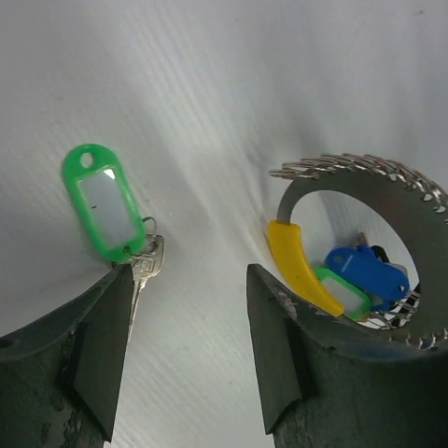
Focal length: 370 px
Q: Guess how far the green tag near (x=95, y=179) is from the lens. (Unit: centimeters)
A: Roughly 14.1 centimeters from the viewpoint.
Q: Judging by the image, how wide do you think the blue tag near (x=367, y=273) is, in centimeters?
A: Around 2.0 centimeters, I'd say.
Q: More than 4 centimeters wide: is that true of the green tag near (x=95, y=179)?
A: no
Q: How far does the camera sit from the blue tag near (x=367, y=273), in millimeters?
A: It's 224 millimeters away.
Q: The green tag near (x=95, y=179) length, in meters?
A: Around 0.049 meters long.
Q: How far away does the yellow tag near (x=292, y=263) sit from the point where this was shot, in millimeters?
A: About 199 millimeters from the camera.
